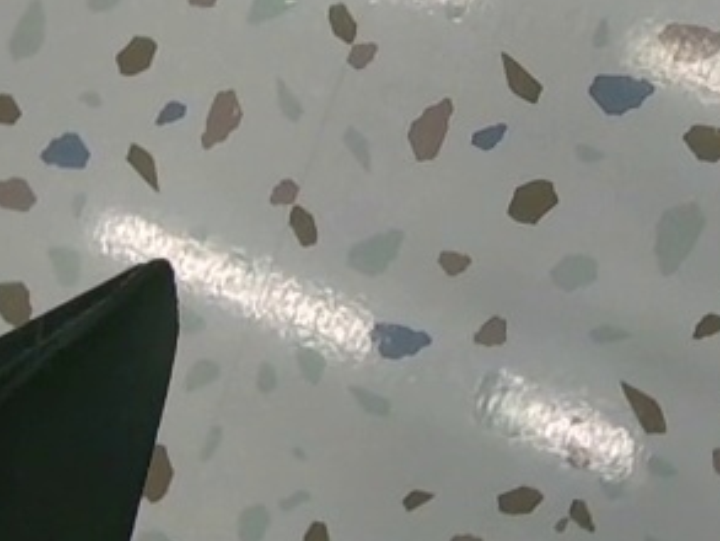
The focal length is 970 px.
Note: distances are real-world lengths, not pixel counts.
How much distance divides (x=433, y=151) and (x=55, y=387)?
0.20 metres

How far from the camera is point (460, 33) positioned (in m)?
0.30

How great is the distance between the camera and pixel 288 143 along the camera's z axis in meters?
0.32

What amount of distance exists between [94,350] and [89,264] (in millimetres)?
230

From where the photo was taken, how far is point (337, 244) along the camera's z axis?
313 millimetres

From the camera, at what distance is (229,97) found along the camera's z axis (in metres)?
0.32

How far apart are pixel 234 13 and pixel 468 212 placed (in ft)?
0.34

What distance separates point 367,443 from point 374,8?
0.453 ft

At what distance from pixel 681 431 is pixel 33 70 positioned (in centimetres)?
24.9

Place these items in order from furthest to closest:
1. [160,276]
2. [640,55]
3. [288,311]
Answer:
1. [288,311]
2. [640,55]
3. [160,276]

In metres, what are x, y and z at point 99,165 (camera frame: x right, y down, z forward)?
(-0.089, -0.036, 0.340)

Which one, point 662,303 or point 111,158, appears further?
point 111,158

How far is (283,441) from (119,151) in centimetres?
11.2

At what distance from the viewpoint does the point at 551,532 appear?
295 mm

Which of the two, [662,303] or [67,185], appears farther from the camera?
[67,185]

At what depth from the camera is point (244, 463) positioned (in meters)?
0.33

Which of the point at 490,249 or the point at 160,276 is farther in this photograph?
the point at 490,249

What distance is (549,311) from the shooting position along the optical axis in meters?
0.29

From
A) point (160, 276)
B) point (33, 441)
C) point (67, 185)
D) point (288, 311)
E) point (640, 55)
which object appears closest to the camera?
point (33, 441)

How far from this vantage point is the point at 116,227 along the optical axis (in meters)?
0.34

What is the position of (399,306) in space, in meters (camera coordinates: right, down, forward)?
(0.013, 0.011, 0.307)

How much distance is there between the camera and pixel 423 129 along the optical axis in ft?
0.99

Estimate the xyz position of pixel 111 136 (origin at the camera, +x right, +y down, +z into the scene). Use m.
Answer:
(-0.084, -0.046, 0.338)
